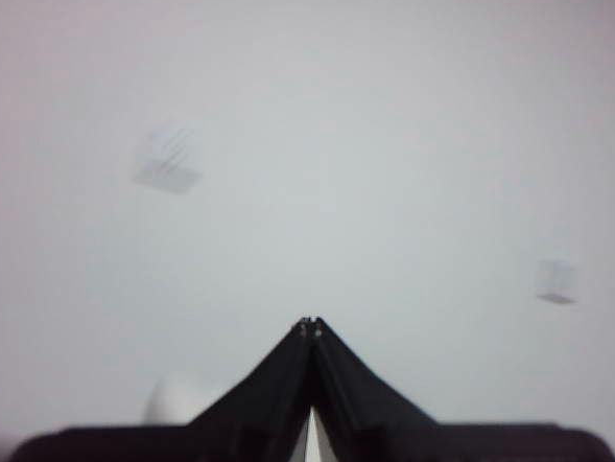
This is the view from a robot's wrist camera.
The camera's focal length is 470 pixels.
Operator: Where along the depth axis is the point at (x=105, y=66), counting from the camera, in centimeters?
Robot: 71.0
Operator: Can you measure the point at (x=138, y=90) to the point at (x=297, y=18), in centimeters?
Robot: 31.1
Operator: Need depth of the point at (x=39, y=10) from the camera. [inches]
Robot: 27.4
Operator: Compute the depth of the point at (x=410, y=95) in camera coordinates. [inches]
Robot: 34.4
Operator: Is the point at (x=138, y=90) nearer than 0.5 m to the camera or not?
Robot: No
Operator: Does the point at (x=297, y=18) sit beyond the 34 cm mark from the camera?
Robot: Yes
